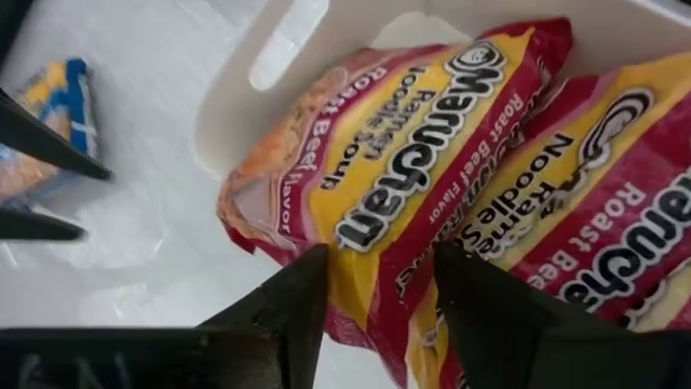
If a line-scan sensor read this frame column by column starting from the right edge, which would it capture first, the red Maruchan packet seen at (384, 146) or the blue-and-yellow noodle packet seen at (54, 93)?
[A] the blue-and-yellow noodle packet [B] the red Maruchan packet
[B] the red Maruchan packet
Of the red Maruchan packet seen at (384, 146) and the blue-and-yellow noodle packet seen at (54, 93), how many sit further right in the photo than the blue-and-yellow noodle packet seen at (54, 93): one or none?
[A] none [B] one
[B] one
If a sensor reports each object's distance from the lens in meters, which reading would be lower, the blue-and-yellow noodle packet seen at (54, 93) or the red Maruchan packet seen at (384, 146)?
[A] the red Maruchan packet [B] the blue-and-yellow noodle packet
[A] the red Maruchan packet
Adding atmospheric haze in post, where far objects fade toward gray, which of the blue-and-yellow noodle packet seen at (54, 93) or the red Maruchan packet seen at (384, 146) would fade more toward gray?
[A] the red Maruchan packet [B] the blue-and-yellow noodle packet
[B] the blue-and-yellow noodle packet
